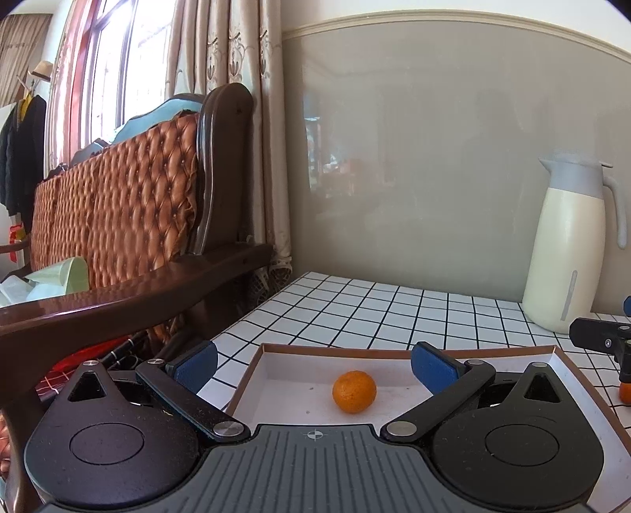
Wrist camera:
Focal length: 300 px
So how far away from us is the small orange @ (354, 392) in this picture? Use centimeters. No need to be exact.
24
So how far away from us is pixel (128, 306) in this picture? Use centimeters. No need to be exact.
30
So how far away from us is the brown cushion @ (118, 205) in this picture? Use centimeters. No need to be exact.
59
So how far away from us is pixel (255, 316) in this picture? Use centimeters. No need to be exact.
44
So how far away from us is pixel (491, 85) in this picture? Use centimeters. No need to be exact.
39
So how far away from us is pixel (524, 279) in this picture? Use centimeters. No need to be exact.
46
